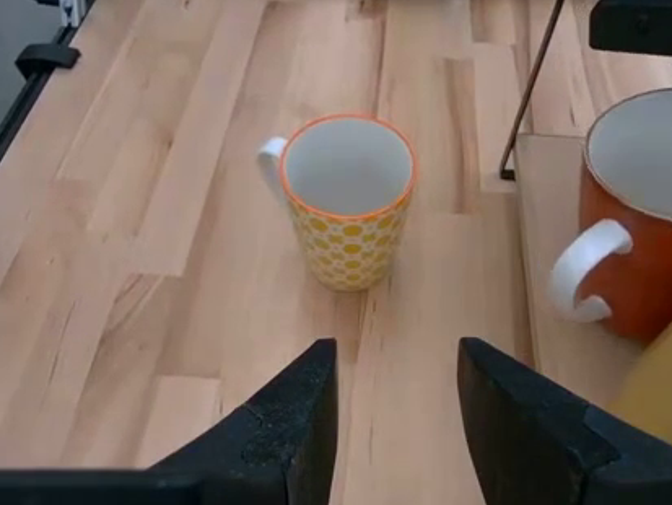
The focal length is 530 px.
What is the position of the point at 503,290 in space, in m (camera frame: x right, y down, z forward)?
(0.127, 0.029, 0.395)

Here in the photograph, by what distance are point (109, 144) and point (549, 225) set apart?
0.387m

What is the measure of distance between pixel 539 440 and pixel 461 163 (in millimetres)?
422

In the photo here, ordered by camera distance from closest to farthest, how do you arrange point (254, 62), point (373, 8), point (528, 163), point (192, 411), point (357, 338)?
point (192, 411)
point (357, 338)
point (528, 163)
point (254, 62)
point (373, 8)

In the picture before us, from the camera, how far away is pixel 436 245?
42.1 centimetres

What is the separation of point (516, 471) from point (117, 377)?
1.131ft

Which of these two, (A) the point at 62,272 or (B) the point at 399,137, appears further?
(A) the point at 62,272

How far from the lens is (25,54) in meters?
0.554

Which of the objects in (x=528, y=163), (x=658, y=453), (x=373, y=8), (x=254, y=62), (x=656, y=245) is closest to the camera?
(x=658, y=453)

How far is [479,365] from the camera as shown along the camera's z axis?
0.091 m

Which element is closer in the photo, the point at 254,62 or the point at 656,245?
the point at 656,245

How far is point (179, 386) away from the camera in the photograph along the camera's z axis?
361mm

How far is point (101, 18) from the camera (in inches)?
23.56

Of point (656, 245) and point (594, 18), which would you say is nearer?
point (594, 18)

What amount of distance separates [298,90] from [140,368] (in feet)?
0.996

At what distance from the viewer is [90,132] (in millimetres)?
500

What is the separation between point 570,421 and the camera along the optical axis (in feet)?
0.223

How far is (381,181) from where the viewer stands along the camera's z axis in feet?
1.203

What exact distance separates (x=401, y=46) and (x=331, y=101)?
0.113 m

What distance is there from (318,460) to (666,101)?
0.269m

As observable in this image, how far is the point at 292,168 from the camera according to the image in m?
0.335

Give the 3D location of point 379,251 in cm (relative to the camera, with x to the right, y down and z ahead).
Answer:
(3.0, 0.0, 35.2)

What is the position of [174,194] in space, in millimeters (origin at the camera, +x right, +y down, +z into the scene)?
(-137, -49, 456)
